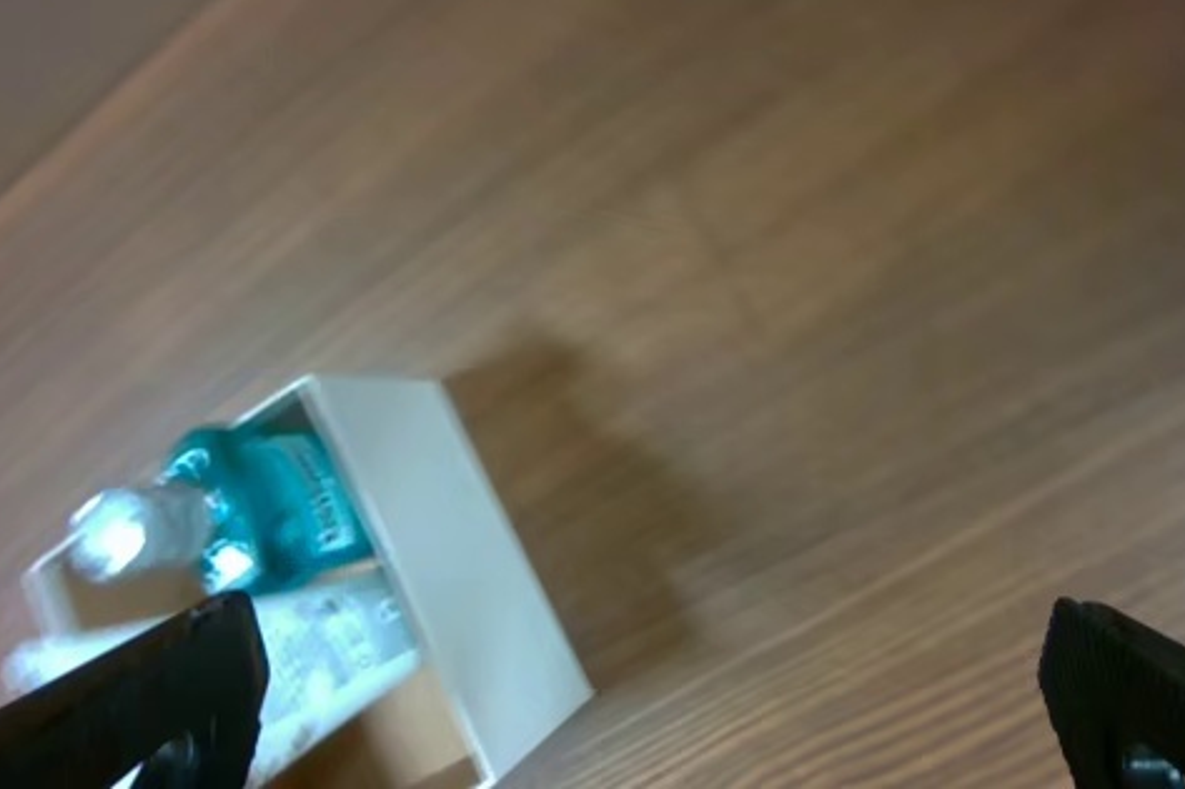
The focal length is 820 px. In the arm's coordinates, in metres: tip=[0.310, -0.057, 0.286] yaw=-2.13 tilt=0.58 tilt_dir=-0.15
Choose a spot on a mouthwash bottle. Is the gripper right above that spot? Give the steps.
Mouthwash bottle: at (244, 514)
Spot straight below the gripper: (841, 472)
Gap right in the image ≈ -0.218 m
Gap up in the image ≈ -0.014 m
Image right, in the arm's axes = (cos(yaw), sin(yaw)) = (cos(-2.13), sin(-2.13)) = (-0.531, -0.848)
Image up, in the arm's axes = (-sin(yaw), cos(yaw)) = (0.848, -0.531)
Move = gap right · image right + gap up · image up = -0.218 · (-0.531, -0.848) + (-0.014) · (0.848, -0.531) = (0.104, 0.192) m
Goal = tip + move = (0.310, -0.057) + (0.104, 0.192) = (0.414, 0.135) m
Distance to move = √(0.104² + 0.192²) = 0.218 m
Lined up (within 0.02 m)? 0.218 ≥ 0.02, so no
